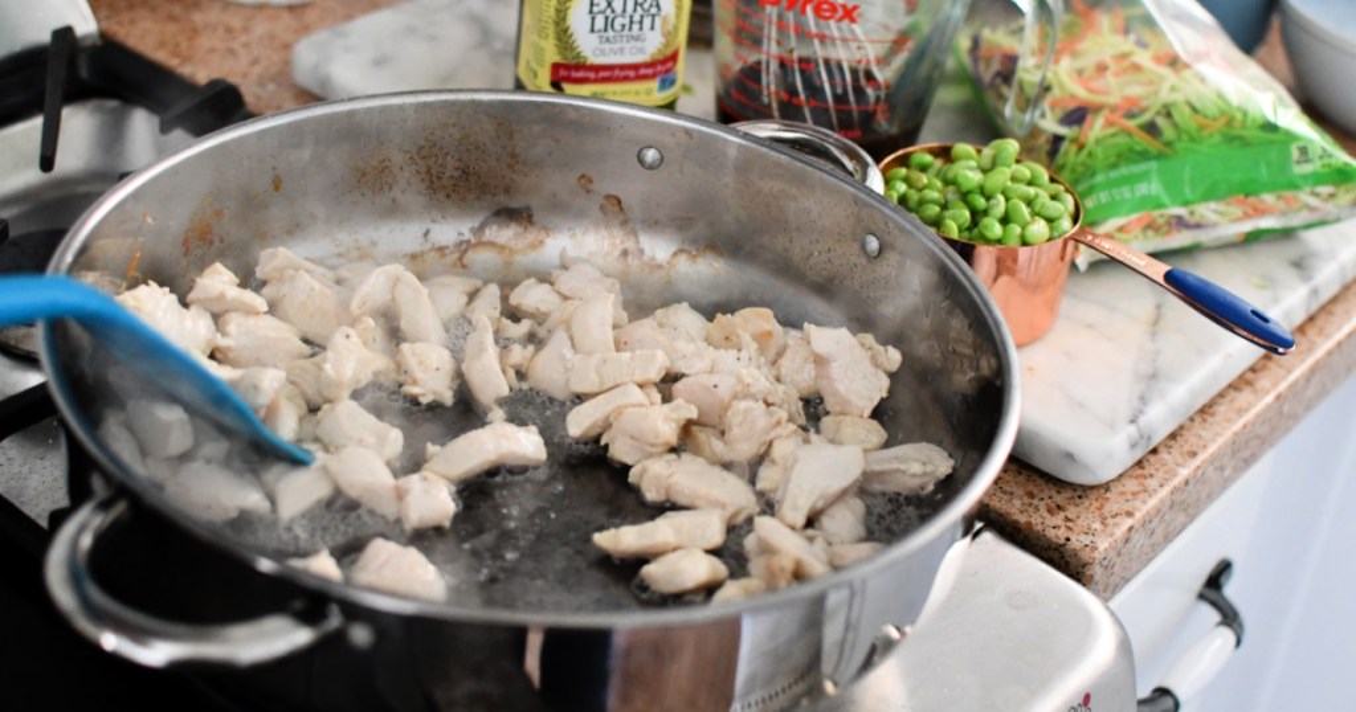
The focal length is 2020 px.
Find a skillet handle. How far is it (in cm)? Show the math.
Position in the image: (154, 630)
Edges: (45, 564), (302, 649)
Apparent size = sqrt((302 - 45)^2 + (649 - 564)^2) = 271 px
Physical size ≈ 7.6 cm
Depth = focal length * physical size / apparent size = 2020 * 7.6 / 271 = 56.6 cm
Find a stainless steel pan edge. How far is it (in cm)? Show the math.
Position in the image: (760, 608)
Edges: (56, 269), (971, 512)
Apparent size = sqrt((971 - 56)^2 + (512 - 269)^2) = 947 px
Physical size ≈ 29.2 cm
Depth = focal length * physical size / apparent size = 2020 * 29.2 / 947 = 62.3 cm
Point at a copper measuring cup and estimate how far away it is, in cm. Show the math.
Position in the image: (1052, 262)
Edges: (881, 168), (1291, 335)
Apparent size = sqrt((1291 - 881)^2 + (335 - 168)^2) = 443 px
Physical size ≈ 19.1 cm
Depth = focal length * physical size / apparent size = 2020 * 19.1 / 443 = 87.1 cm
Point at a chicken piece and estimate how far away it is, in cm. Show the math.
Position in the image: (665, 535)
Edges: (595, 545), (725, 526)
Apparent size = sqrt((725 - 595)^2 + (545 - 526)^2) = 131 px
Physical size ≈ 4.7 cm
Depth = focal length * physical size / apparent size = 2020 * 4.7 / 131 = 72.5 cm
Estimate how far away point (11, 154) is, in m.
0.97
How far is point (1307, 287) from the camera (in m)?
0.98
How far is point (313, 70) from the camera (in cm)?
105.9
